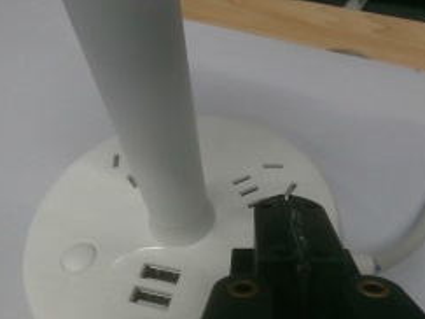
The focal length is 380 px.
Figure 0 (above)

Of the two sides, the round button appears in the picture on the left.
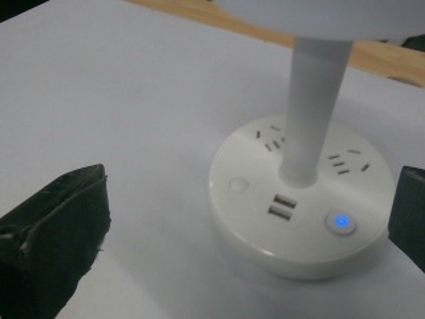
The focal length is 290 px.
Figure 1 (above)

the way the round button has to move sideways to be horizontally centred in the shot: left.
